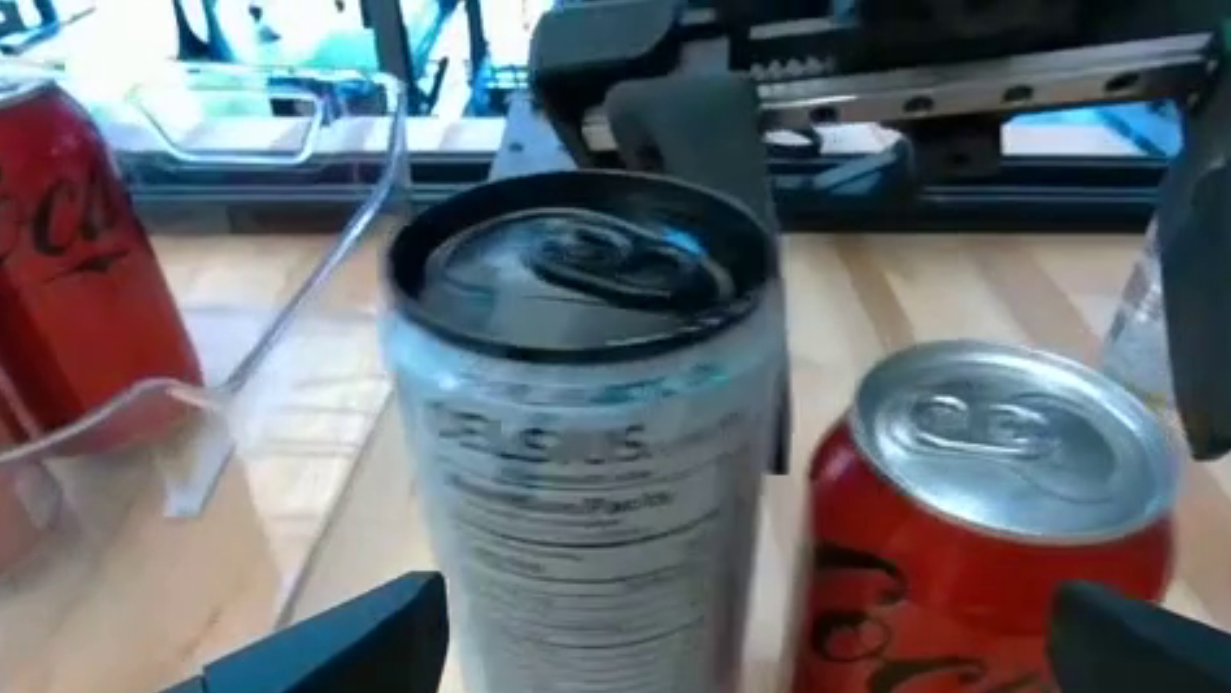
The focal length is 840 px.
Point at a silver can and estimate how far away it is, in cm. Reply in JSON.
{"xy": [583, 336], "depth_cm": 10.6}
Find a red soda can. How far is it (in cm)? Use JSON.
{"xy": [993, 465], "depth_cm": 13.2}
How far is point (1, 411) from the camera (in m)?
0.253
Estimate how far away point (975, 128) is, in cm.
18.9
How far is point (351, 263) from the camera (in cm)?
43.4
